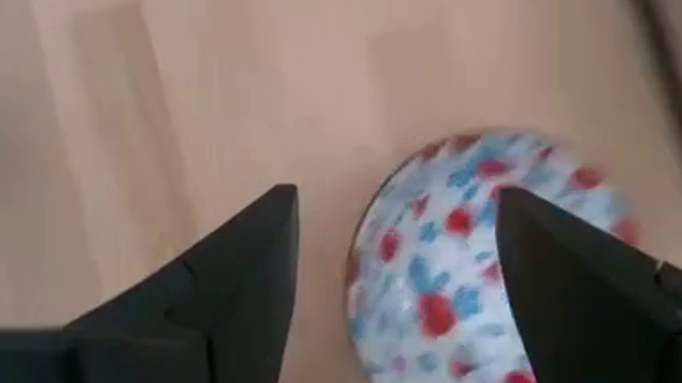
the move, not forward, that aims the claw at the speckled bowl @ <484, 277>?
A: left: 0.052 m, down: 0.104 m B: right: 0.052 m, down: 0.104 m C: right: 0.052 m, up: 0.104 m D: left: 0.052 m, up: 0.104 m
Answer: B
